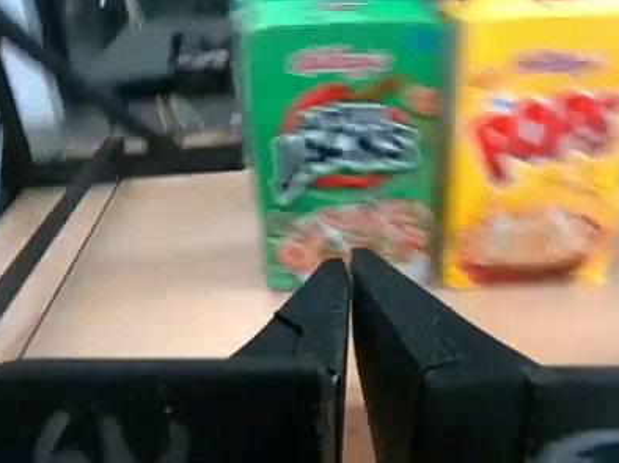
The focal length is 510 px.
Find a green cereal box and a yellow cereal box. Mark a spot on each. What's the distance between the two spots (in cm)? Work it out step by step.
Green cereal box: pixel (340, 55), depth ≈ 19.1 cm
Yellow cereal box: pixel (563, 29), depth ≈ 18.3 cm
Difference across the image ≈ 8.1 cm
Depth difference = 19.1 - 18.3 = 0.8 cm
Straight-line distance = √(difference across the image² + depth difference²) = √(8.1² + 0.8²) = 8.1 cm
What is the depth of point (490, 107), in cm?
19.6
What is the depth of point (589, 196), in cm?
21.1
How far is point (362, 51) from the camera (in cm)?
19.1
